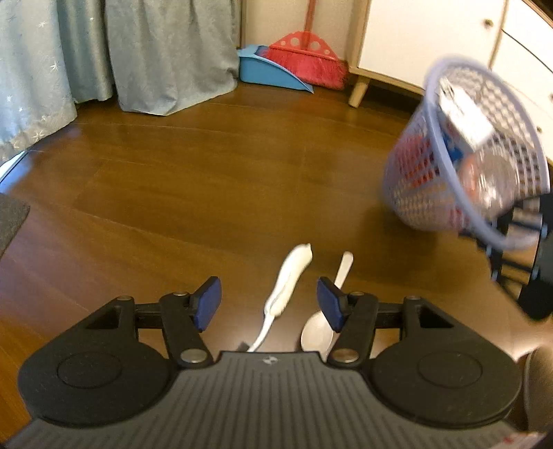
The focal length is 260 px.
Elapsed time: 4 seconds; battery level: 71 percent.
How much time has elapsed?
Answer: 4 seconds have elapsed.
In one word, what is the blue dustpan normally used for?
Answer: Cleaning
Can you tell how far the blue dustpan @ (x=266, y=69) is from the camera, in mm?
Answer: 696 mm
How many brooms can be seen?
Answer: One broom.
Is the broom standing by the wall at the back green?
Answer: No, it's red.
